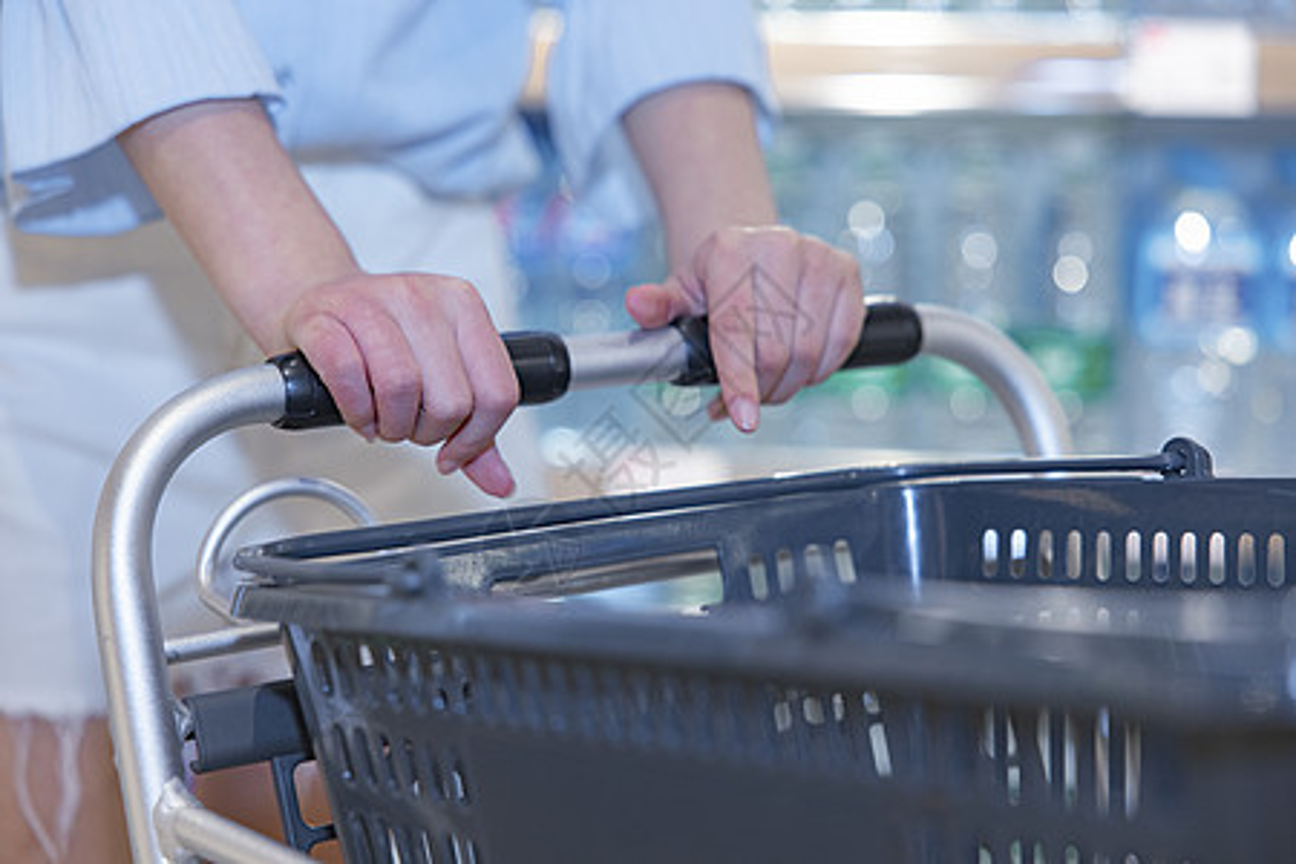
(1) Can you tell whether the plastic bottle at <966, 283> is broader than 0.12 meters?
A) Yes
B) No
Solution: B
(2) How much distance separates the camera from the plastic bottle at <966, 283>?
A) 2.8 meters
B) 0.6 meters
C) 1.7 meters
D) 1.0 meters
Solution: C
(3) what length is the plastic bottle at <966, 283>
A) 0.2 meters
B) 0.3 meters
C) 0.4 meters
Solution: A
